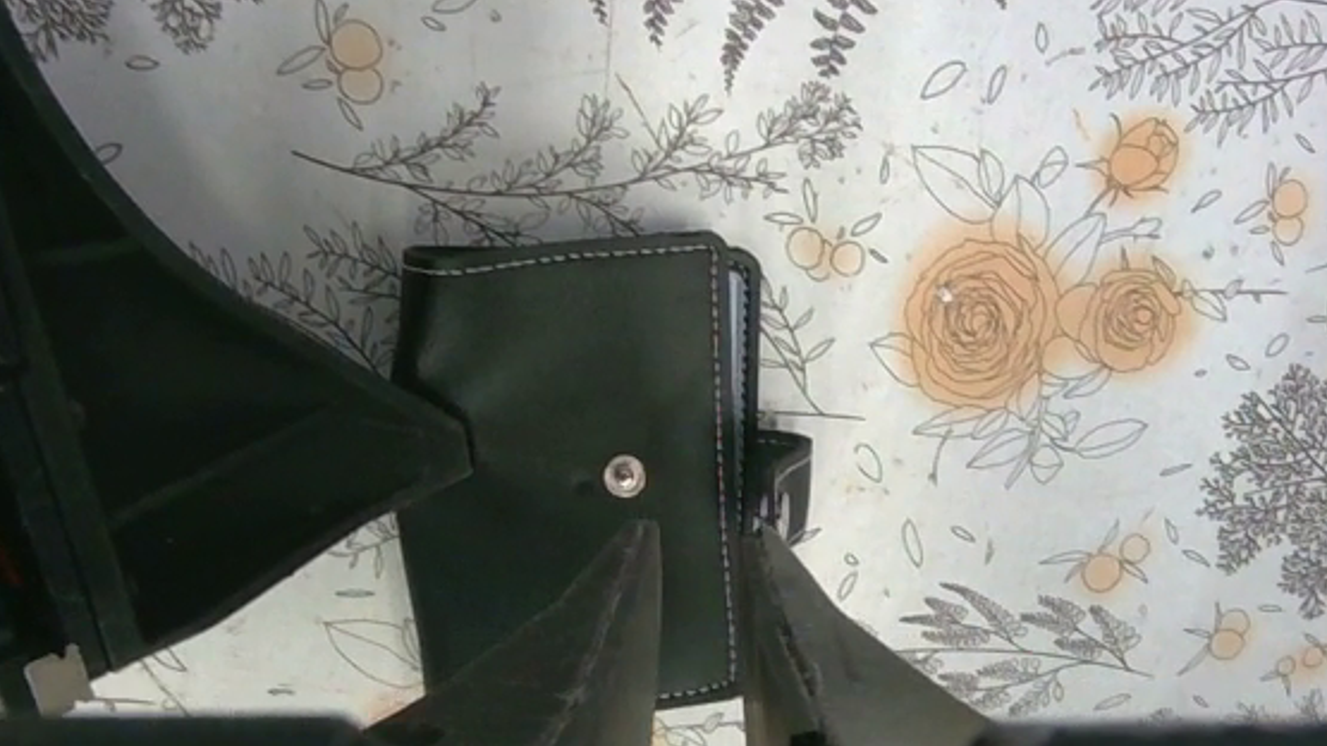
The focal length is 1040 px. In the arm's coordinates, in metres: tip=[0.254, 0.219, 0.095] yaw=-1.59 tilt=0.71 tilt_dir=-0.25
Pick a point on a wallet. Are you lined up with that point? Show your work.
Wallet: pixel (577, 345)
Spot straight below the gripper: (632, 442)
Error right in the image ≈ -0.011 m
Error up in the image ≈ 0.022 m
Image right, in the arm's axes = (cos(yaw), sin(yaw)) = (cos(-1.59), sin(-1.59)) = (-0.019, -1.000)
Image up, in the arm's axes = (-sin(yaw), cos(yaw)) = (1.000, -0.019)
Move = error right × image right + error up × image up = -0.011 × (-0.019, -1.000) + 0.022 × (1.000, -0.019) = (0.022, 0.011) m
New position = tip + move = (0.254, 0.219) + (0.022, 0.011) = (0.276, 0.230) m
Length of the move = √(0.022² + 0.011²) = 0.025 m
Lined up (within 0.02 m)? 0.025 ≥ 0.02, so no
